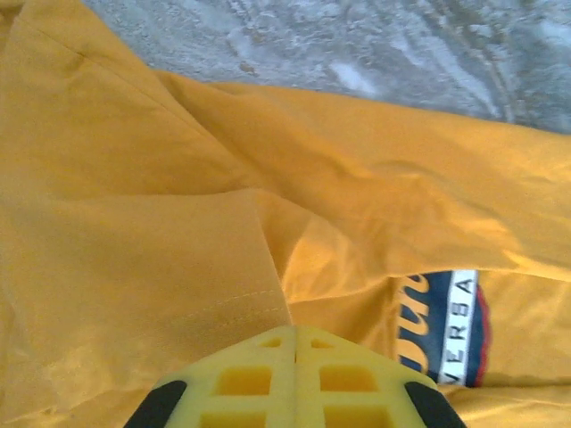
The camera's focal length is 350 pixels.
which farther the stitched sleeve hem at [227, 298] or the spot at pixel [530, 74] = The spot at pixel [530, 74].
range to the spot at pixel [247, 181] = 17.3 cm.
the spot at pixel [169, 251] to the stitched sleeve hem at [227, 298] straight line = 2.8 cm.
range to the spot at pixel [213, 221] = 13.5 cm.
camera depth of the spot at pixel [485, 136] = 22.2 cm.
the spot at pixel [530, 74] to the spot at pixel [213, 221] straight line = 23.5 cm.
